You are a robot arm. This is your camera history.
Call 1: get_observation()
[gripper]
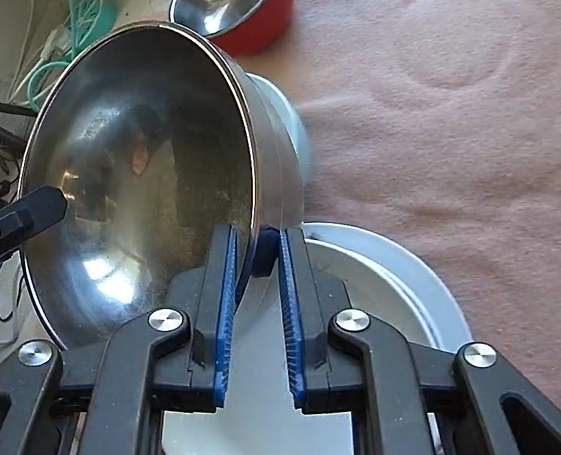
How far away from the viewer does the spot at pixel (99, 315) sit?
~18.9cm
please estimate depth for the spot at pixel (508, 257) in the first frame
~22.2cm
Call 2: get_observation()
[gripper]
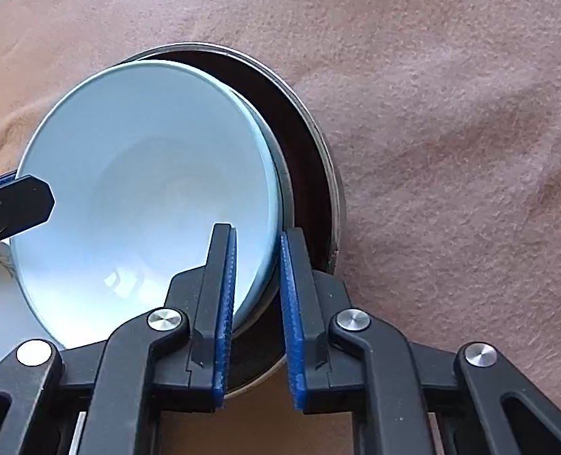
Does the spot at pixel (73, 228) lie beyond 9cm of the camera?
yes
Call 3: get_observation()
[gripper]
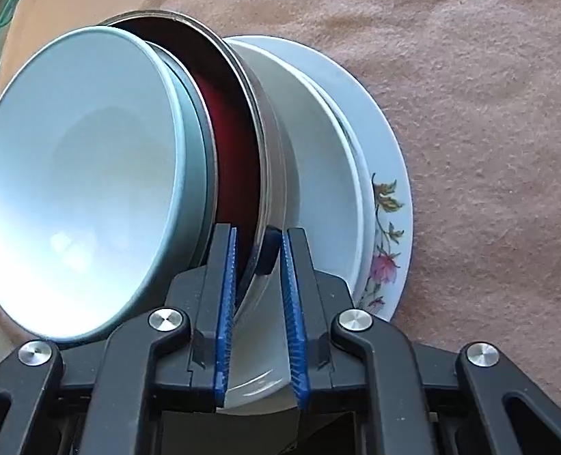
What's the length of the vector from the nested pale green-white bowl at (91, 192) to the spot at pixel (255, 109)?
~7.1cm
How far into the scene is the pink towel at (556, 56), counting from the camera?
~16.0cm
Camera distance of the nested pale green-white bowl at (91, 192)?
~14.7cm
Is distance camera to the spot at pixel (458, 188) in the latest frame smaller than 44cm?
yes
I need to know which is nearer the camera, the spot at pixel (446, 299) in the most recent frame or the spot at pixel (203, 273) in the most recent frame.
the spot at pixel (203, 273) in the most recent frame
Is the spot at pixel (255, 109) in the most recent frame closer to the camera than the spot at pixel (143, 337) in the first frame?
no
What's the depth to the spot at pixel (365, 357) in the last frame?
~7.7cm
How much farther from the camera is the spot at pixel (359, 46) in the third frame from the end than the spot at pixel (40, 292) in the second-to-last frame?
14.5cm
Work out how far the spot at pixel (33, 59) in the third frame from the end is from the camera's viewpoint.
~57.2cm
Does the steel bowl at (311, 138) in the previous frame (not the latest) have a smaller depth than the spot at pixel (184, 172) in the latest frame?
no
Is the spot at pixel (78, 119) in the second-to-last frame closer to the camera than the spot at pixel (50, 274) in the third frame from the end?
yes
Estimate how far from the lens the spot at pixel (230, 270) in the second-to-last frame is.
~10.3cm
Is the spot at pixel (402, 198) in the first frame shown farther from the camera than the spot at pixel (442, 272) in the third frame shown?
yes
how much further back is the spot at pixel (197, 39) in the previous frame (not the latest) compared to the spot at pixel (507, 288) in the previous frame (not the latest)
~5.5cm
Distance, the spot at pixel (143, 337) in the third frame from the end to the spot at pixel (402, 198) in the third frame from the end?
~21.0cm
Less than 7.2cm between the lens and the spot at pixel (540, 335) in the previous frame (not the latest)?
no
